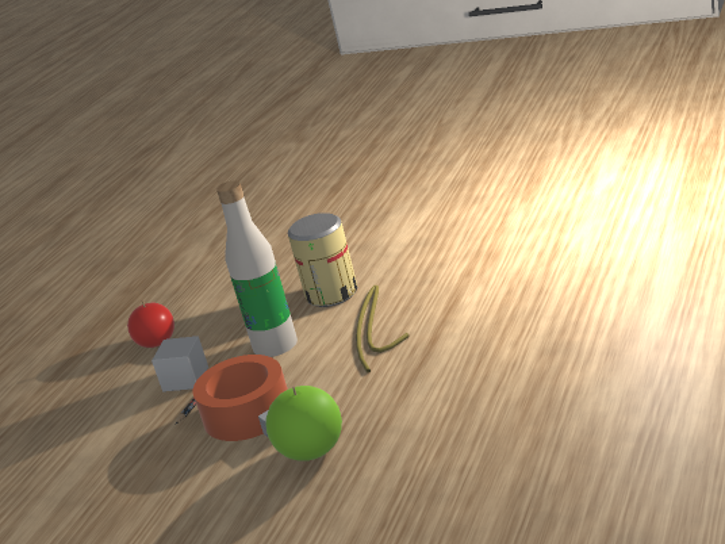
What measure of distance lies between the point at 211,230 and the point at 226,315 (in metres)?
0.30

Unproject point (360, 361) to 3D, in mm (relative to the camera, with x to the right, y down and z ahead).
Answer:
(-3, 111, 1408)

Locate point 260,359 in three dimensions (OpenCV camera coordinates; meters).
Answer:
(-0.123, 0.105, 1.377)

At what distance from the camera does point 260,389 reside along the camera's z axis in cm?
131.8

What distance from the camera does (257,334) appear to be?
145.9 centimetres

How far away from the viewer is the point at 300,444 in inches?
47.95

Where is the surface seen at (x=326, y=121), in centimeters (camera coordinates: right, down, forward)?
(-6.9, -29.1, 220.7)

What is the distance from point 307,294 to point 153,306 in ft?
0.69

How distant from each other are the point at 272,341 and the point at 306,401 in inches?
9.68

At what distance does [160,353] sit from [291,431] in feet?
0.97

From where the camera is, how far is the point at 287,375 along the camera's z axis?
142.4 centimetres

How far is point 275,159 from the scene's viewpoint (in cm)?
208.9

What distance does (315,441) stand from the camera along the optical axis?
4.003 feet

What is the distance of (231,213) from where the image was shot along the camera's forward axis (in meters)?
1.39

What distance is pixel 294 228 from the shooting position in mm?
1537

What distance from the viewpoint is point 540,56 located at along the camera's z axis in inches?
89.11
